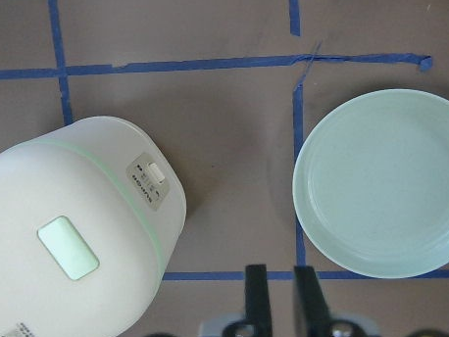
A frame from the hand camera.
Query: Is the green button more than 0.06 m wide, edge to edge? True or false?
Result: false
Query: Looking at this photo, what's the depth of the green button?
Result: approx. 0.312 m
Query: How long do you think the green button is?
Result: approx. 0.043 m
